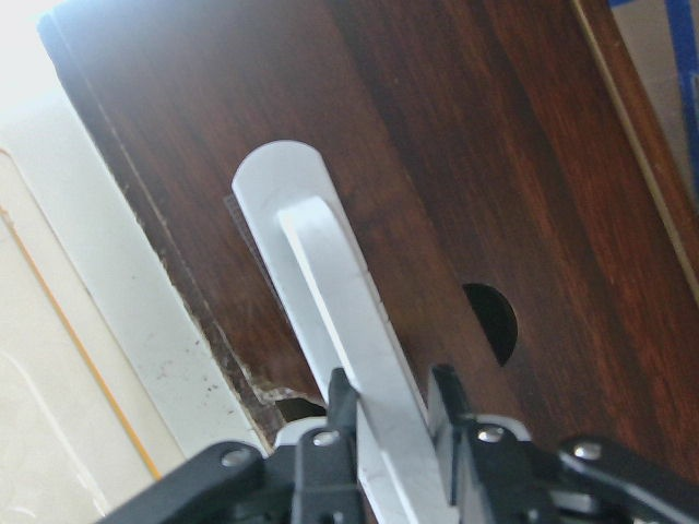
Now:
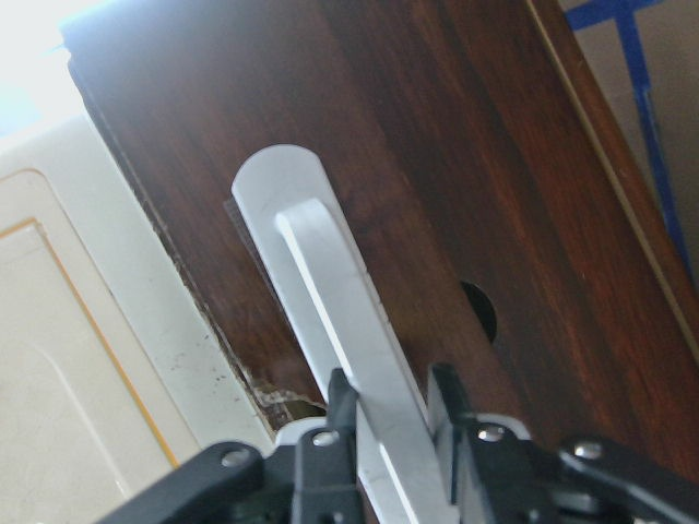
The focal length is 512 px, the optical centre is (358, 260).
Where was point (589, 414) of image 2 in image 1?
[612, 428]
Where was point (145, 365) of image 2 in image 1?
[128, 373]
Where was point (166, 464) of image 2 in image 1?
[151, 483]
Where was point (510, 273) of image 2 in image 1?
[534, 275]
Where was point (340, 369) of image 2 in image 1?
moved
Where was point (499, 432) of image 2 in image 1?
on the gripper
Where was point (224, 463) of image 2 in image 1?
on the gripper
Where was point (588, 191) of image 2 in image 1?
[620, 187]
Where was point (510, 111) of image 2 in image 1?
[539, 96]
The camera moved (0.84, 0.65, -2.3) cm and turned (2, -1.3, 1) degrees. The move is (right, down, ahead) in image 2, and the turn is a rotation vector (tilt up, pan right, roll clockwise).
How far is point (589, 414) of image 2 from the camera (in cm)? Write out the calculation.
Match in image 1: (612, 428)
Lens distortion: small
Corrected for the turn = (612, 428) rotated by (-2, 1.3, -1) degrees = (633, 445)
Shift in x = 633 - 589 = 44 px
Pixels from centre = 633 - 358 = 275 px
Depth = (focal length × move right - pixels from centre × move ahead) / shift = (512 × 0.84 - 275 × (-2.3)) / 44 = (430.08 - (-632.5)) / 44 = 1062.58 / 44 = 24.1 cm
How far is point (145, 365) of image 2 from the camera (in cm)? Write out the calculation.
Match in image 1: (128, 373)
Lens distortion: small
Corrected for the turn = (128, 373) rotated by (-2, 1.3, -1) degrees = (142, 395)
Shift in y = 395 - 365 = 30 px
Pixels from centre = 395 - 260 = 135 px
Depth = (focal length × move down - pixels from centre × move ahead) / shift = (512 × 0.65 - 135 × (-2.3)) / 30 = (332.8 - (-310.5)) / 30 = 643.3 / 30 = 21.4 cm
